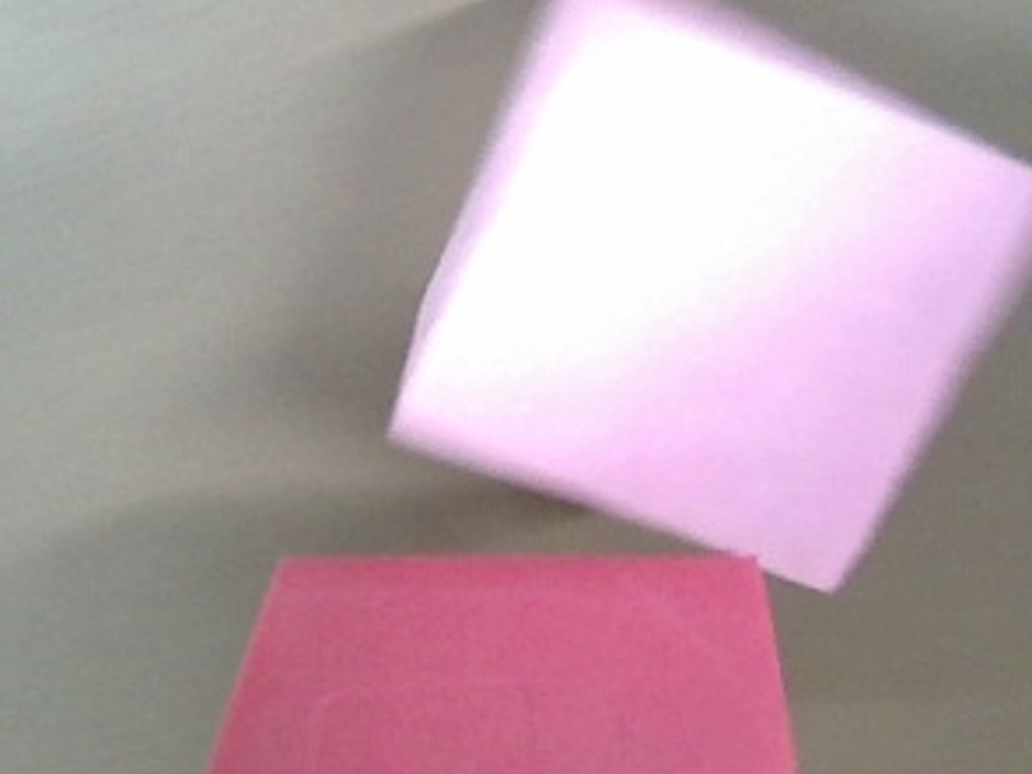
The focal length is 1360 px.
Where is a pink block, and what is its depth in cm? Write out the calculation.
Location: (725, 278)
Opposite edges: (478, 187), (958, 384)
Size in the image = sqrt((958 - 478)^2 + (384 - 187)^2) = 519 px
Real size: about 6.4 cm
Distance from the camera = focal length * real size / size in the image = 1360 * 6.4 / 519 = 16.8 cm
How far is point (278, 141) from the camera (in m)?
0.21
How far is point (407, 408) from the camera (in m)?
0.17
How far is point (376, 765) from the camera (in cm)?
13.7
